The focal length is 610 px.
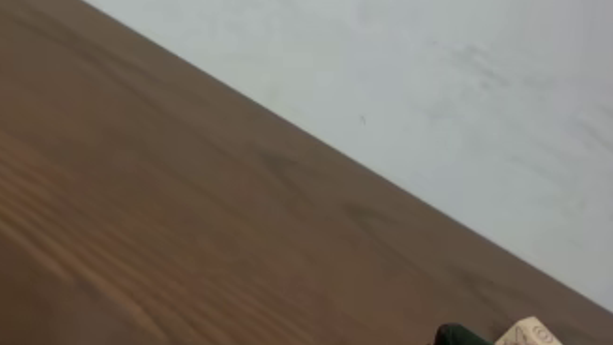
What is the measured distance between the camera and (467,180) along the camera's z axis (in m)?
0.647

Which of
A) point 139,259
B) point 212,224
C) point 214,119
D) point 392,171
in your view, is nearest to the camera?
point 139,259

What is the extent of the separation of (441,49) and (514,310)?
23.8 centimetres

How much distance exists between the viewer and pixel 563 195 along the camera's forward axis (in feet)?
2.106

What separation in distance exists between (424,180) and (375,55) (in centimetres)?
14.0

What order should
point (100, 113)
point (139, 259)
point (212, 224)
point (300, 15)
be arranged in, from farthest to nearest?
point (300, 15) → point (100, 113) → point (212, 224) → point (139, 259)

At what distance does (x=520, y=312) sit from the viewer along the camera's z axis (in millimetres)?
557

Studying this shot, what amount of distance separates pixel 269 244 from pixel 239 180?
0.072 m

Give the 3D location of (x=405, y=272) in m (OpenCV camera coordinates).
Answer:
(0.075, 0.079, 0.507)

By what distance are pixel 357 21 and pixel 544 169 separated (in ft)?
0.753

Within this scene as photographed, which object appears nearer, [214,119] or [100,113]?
[100,113]

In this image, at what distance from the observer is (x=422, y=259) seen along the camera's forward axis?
53.8cm

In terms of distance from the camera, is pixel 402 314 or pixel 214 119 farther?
pixel 214 119

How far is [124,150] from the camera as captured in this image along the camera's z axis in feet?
1.419

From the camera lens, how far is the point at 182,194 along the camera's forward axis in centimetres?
43.1

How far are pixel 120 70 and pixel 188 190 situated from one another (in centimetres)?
16.2

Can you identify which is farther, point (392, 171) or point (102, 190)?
point (392, 171)

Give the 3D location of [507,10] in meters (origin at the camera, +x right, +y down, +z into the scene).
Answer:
(0.175, -0.145, 0.574)

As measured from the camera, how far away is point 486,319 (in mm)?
514

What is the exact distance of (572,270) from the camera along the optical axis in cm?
67.5

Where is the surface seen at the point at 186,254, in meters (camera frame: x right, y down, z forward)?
(-0.077, 0.052, 0.381)

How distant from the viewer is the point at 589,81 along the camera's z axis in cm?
59.2

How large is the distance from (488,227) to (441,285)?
169mm
